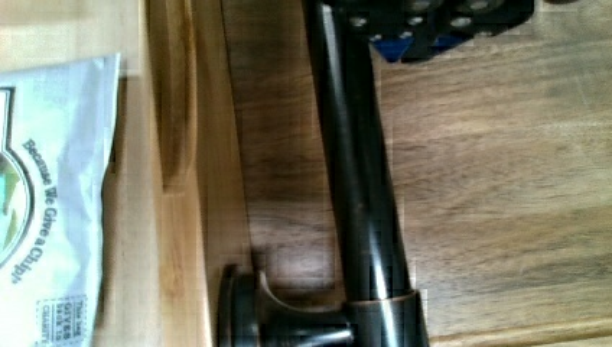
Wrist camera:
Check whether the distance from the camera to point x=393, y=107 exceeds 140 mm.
Yes
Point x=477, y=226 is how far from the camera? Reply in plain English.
Its depth is about 213 mm.
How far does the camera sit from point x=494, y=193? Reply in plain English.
It's roughly 215 mm from the lens.
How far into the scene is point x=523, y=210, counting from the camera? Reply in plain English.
214 mm.
